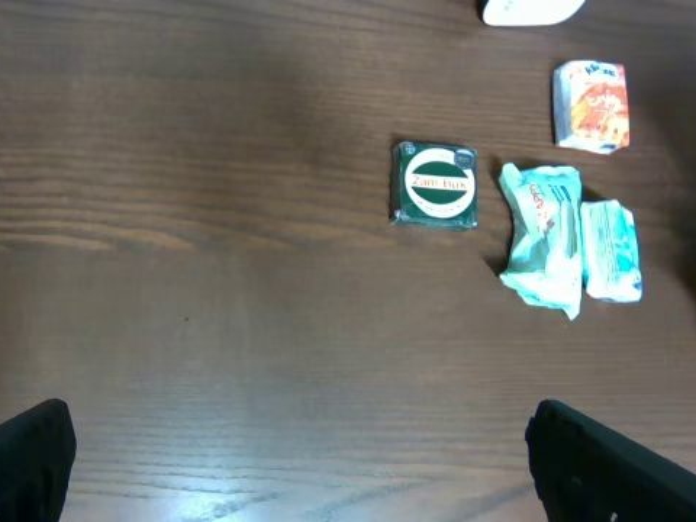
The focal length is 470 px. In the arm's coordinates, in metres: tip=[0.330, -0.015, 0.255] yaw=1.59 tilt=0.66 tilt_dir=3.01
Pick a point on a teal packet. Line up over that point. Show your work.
Teal packet: at (543, 190)
Going straight down, the gripper lands at: (254, 374)
Error right in the picture ~ 0.222 m
Error up in the picture ~ 0.143 m
Picture right, in the arm's axes = (cos(yaw), sin(yaw)) = (cos(1.59), sin(1.59)) = (-0.019, 1.000)
Picture up, in the arm's axes = (-sin(yaw), cos(yaw)) = (-1.000, -0.019)
Move = error right * picture right + error up * picture up = 0.222 * (-0.019, 1.000) + 0.143 * (-1.000, -0.019) = (-0.147, 0.219) m
New position = tip + move = (0.330, -0.015) + (-0.147, 0.219) = (0.183, 0.204) m
Length of the move = sqrt((-0.147)**2 + 0.219**2) = 0.264 m
Lined up to begin with (within 0.02 m)? 0.264 >= 0.02, so no
